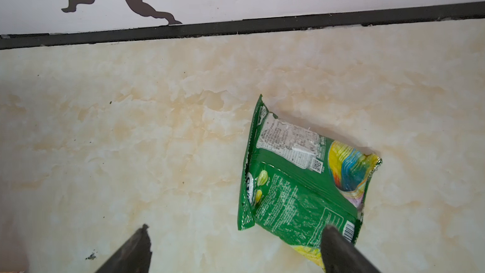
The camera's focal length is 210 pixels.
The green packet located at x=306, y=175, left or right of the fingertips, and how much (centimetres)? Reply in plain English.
The lateral shift required before the jaws line up with the green packet located at x=306, y=175 is 7.6 cm to the right.

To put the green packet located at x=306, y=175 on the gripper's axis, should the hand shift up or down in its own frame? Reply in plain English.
For pointing at the green packet located at x=306, y=175, the required vertical shift in the gripper's own frame is down.

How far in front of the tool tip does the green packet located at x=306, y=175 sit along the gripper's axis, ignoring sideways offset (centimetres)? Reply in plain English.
Only counting the approach direction, the green packet located at x=306, y=175 is forward of the fingertip plane by 10.5 cm.

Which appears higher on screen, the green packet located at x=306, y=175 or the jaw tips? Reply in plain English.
In the photo, the green packet located at x=306, y=175 appears higher than the jaw tips.

